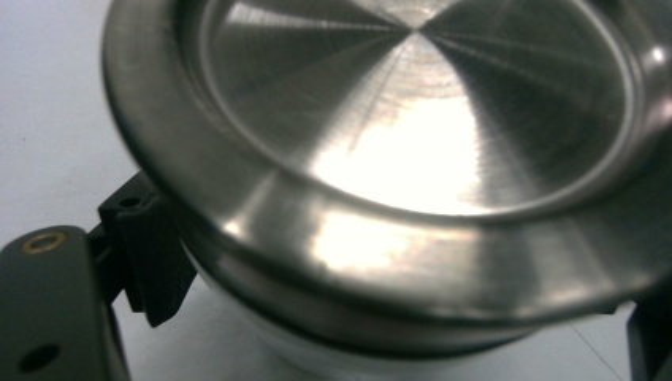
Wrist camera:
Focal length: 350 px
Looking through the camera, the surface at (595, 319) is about 5.1 in away.
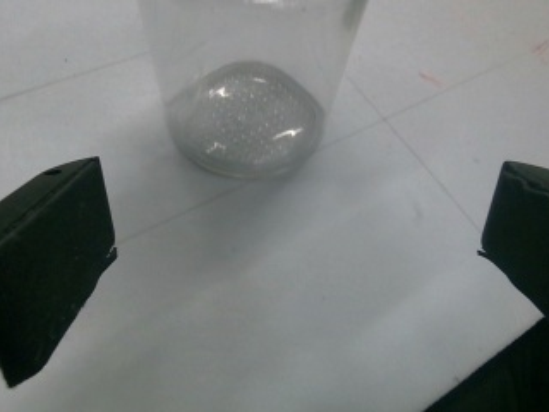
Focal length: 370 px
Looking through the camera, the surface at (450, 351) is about 5.4 in away.
